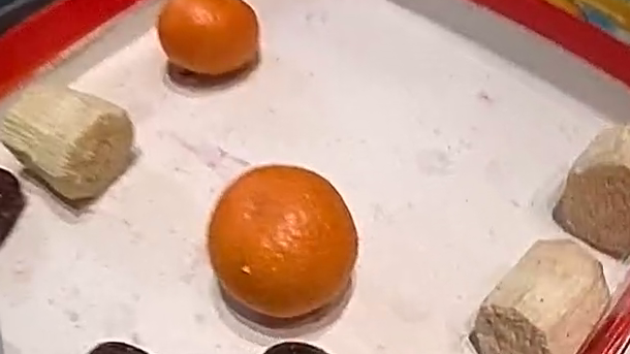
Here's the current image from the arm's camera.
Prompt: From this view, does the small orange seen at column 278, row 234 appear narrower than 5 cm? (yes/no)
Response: Yes.

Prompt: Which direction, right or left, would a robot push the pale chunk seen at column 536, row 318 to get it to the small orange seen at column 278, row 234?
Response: Left.

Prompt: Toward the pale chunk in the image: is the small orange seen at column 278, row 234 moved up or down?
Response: Down.

